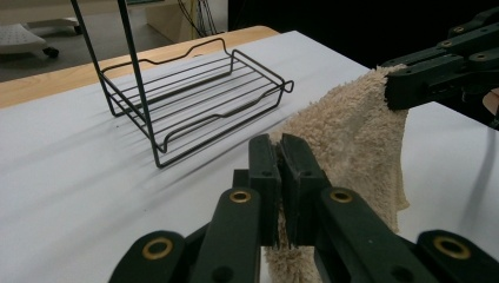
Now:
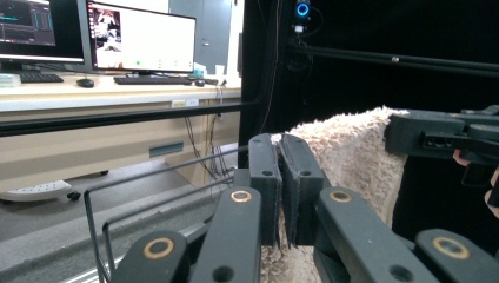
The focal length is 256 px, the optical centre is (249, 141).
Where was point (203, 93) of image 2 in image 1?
out of view
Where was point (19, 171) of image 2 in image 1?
out of view
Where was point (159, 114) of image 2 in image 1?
out of view
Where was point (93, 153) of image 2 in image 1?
out of view
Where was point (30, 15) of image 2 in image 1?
out of view
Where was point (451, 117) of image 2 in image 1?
moved
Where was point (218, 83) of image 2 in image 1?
out of view
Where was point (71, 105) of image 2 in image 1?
out of view
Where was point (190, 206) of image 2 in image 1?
hidden
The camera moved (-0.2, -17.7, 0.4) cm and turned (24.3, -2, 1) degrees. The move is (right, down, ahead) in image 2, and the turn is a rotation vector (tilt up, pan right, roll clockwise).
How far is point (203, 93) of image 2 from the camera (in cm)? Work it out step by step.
Match in image 1: out of view, so can't triangulate
Depth by eye ≈ 151.9 cm
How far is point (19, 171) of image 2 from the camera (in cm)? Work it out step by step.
Match in image 1: out of view, so can't triangulate
Depth by eye ≈ 109.3 cm
